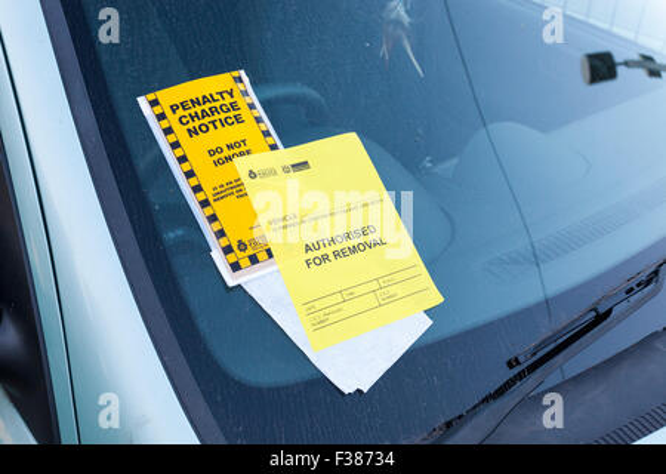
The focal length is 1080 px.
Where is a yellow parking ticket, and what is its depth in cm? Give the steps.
Position in the image: (336, 239)
Opposite edges: (284, 150), (387, 323)
Size in the image = sqrt((387 - 284)**2 + (323 - 150)**2) = 201 px
Physical size ~ 19.5 cm
Depth = focal length * physical size / size in the image = 1080 * 19.5 / 201 = 104.8 cm
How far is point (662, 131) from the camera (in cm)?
121.9
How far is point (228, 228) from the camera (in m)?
1.027
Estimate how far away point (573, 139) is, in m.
1.179
